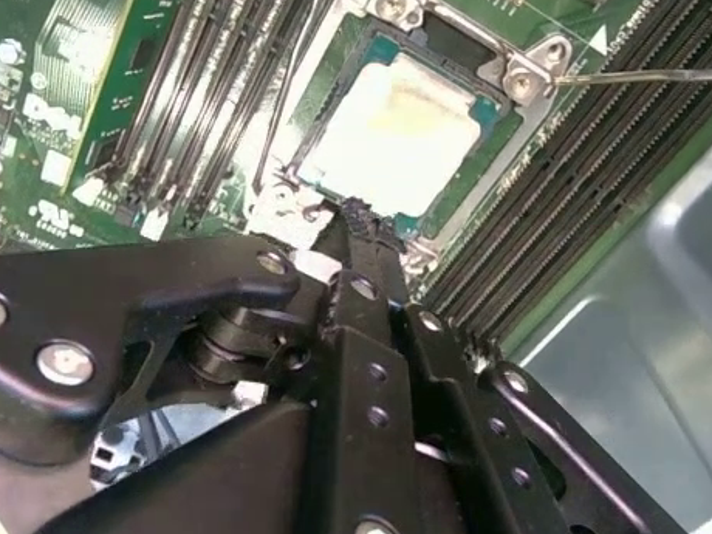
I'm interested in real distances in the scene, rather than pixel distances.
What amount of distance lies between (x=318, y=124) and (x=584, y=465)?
13.4cm

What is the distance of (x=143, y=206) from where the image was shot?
203mm

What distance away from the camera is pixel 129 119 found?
0.625 feet

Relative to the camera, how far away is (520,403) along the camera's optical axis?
0.11 metres

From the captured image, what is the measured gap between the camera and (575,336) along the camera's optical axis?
0.23 m

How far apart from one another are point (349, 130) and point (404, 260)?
0.06 metres

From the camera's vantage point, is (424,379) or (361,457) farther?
(424,379)

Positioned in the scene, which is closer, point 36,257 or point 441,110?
point 36,257

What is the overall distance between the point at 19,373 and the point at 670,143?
0.670 feet

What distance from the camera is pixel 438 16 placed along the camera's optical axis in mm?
183

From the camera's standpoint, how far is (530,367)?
243 millimetres

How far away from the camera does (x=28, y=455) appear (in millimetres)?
63

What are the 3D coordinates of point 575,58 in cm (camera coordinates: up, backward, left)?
(6.3, -19.2, -6.6)

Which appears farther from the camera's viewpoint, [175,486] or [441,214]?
[441,214]

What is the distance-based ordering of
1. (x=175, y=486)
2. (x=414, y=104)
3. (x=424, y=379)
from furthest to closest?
(x=414, y=104)
(x=424, y=379)
(x=175, y=486)

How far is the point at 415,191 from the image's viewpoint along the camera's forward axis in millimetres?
205

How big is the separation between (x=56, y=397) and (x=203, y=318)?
0.04 meters

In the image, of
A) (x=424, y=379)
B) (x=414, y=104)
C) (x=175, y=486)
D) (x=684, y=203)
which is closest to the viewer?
(x=175, y=486)

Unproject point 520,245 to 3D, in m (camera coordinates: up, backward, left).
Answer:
(0.008, -0.222, -0.058)

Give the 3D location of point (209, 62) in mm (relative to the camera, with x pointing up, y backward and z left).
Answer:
(63, -189, 45)

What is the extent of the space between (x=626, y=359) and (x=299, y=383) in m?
0.14

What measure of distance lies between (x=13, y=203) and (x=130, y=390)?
161 mm

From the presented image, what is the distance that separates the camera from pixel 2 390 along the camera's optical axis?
0.198ft
